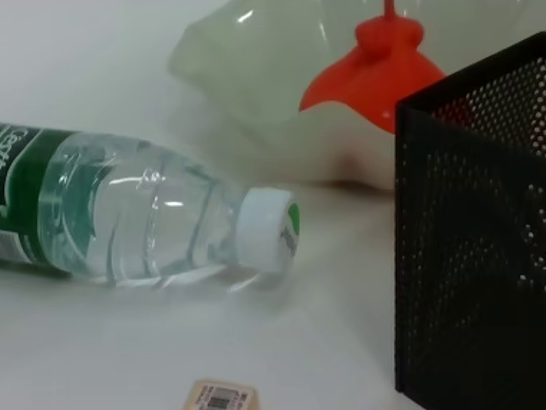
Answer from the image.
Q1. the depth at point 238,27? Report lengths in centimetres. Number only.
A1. 49.7

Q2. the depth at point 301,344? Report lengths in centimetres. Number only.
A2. 32.6

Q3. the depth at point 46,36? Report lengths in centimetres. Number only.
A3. 63.3

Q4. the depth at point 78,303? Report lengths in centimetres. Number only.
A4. 35.4

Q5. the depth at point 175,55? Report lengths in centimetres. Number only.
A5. 43.1

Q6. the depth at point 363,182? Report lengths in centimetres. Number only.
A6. 40.8

